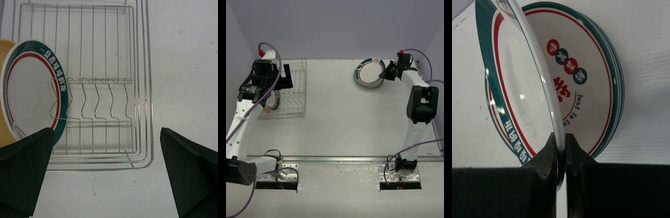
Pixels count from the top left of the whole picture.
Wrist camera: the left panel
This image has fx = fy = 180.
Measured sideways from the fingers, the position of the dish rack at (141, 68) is 3.1 in to the right.
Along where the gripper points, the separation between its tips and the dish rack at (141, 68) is 11.3 in.
